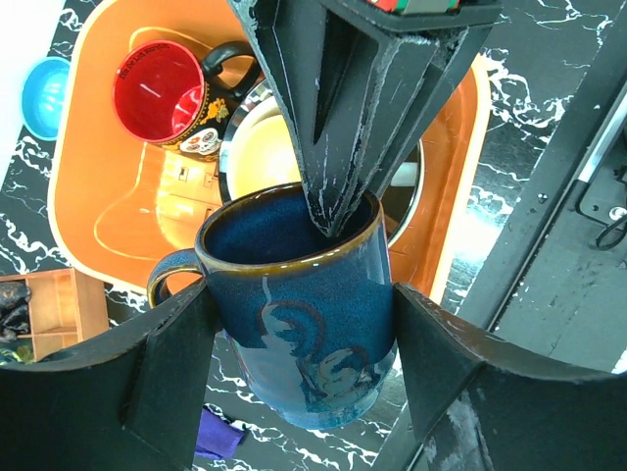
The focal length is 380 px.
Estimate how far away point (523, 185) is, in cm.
42.1
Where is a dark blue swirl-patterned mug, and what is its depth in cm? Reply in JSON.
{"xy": [304, 298], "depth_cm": 10.5}
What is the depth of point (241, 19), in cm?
12.3
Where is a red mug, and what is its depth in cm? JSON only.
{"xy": [172, 102], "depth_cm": 46.2}
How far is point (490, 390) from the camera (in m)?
0.065
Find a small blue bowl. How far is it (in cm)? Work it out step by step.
Pixel: (46, 80)
Endpoints: (36, 136), (49, 57)
Size in pixels = sqrt((49 - 36)^2 + (136 - 57)^2) = 80 px
True size ≈ 11.3 cm
Distance from the camera = focal length * true size / size in pixels = 380 * 11.3 / 80 = 53.7 cm
